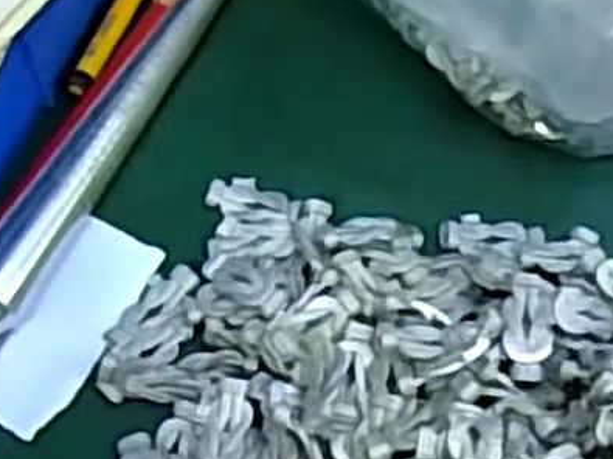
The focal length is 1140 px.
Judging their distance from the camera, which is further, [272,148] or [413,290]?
[272,148]

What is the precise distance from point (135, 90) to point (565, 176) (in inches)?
6.02

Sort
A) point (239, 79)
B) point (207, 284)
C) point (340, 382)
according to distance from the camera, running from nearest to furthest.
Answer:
point (340, 382) → point (207, 284) → point (239, 79)

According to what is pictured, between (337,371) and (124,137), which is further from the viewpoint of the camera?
(124,137)

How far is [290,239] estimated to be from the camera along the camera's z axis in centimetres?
37.7

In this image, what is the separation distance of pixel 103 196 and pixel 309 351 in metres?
0.100

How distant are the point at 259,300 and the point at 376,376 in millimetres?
47

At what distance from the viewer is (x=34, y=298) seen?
0.366m

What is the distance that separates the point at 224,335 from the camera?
0.360 m

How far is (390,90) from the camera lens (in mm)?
426

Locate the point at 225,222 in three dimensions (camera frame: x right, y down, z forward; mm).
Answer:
(-27, -2, 382)

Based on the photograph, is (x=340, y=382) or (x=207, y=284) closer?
(x=340, y=382)

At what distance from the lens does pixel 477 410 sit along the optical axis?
0.295m

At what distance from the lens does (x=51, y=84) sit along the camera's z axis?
400 millimetres

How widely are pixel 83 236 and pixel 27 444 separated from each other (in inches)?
2.86

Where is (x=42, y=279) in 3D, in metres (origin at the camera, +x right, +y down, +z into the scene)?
(-0.087, 0.017, 0.370)

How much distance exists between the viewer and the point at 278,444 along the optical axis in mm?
330

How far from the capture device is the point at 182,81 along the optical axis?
41.6 centimetres

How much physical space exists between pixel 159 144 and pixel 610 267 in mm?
158

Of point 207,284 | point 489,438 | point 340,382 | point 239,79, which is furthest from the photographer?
point 239,79

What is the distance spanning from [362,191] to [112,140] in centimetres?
8.7

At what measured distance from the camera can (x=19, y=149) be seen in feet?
1.276

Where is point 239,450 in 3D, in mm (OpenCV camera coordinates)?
(-20, 65, 331)
